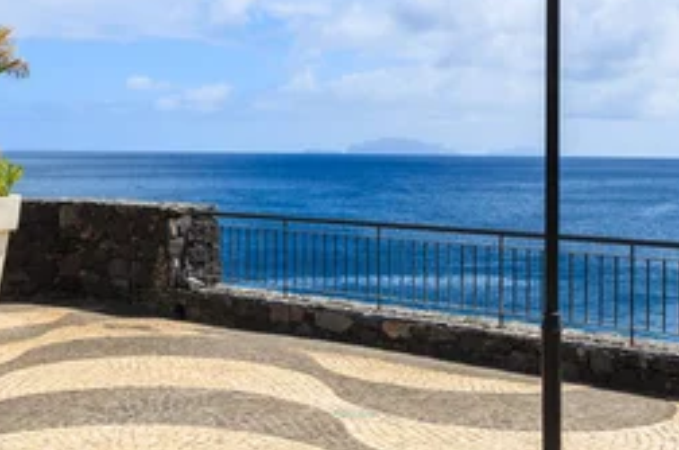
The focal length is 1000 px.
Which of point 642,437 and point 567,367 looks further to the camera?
point 567,367

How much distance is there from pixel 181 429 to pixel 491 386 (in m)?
2.98

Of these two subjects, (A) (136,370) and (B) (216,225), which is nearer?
(A) (136,370)

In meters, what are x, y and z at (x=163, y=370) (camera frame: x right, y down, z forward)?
(-1.55, 1.27, 8.72)

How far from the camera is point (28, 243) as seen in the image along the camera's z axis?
12.7 meters

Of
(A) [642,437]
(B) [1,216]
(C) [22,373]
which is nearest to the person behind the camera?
(A) [642,437]

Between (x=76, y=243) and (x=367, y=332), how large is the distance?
14.2 feet

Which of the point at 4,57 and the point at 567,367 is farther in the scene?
the point at 4,57

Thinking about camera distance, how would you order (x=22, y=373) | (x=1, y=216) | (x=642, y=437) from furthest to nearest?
(x=1, y=216)
(x=22, y=373)
(x=642, y=437)

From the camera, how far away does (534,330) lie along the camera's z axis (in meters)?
9.46

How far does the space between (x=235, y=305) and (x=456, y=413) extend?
4038mm

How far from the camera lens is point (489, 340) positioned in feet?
31.2

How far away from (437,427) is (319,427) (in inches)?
33.9

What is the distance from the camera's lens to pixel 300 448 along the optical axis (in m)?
6.50

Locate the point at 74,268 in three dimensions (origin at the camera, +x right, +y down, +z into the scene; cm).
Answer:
(-337, 55, 1255)

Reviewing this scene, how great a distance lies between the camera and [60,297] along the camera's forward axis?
12642mm

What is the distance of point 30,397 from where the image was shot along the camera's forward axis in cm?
766

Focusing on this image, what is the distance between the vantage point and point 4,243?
10887 millimetres

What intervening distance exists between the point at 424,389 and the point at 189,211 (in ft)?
14.6

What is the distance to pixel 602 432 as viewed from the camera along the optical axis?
7.29 metres

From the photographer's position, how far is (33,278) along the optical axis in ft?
41.7

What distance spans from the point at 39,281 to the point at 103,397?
5446 millimetres

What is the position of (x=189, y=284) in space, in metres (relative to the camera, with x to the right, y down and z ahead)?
(-1.75, 0.69, 11.62)
